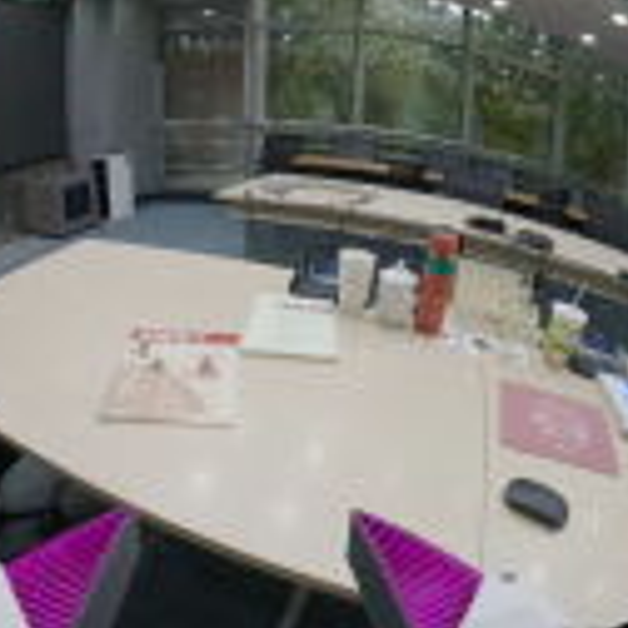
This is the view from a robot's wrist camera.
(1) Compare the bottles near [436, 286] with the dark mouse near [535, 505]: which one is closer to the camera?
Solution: dark mouse
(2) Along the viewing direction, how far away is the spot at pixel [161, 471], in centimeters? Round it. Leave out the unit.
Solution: 53
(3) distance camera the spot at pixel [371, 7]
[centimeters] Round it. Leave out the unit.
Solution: 428
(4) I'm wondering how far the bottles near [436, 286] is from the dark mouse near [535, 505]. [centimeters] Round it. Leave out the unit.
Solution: 52
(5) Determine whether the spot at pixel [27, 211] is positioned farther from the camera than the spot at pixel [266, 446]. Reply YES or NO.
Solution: YES.
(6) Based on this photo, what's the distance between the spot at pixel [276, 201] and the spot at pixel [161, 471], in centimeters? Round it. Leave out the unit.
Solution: 180
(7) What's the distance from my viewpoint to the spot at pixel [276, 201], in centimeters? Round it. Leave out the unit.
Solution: 215
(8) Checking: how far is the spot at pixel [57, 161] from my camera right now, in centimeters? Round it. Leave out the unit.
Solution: 406
